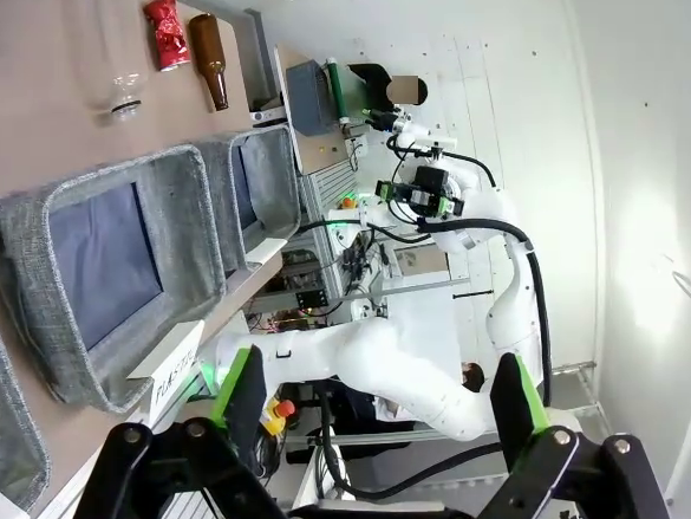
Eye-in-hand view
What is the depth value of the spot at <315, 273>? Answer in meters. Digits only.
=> 2.10
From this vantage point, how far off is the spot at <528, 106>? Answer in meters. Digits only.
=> 2.86
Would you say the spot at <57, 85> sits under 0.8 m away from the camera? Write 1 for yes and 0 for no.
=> 1
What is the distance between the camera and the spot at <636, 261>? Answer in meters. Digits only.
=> 2.47
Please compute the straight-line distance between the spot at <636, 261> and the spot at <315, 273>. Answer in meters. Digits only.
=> 2.17
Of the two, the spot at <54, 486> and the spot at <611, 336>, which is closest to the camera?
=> spot at <54, 486>
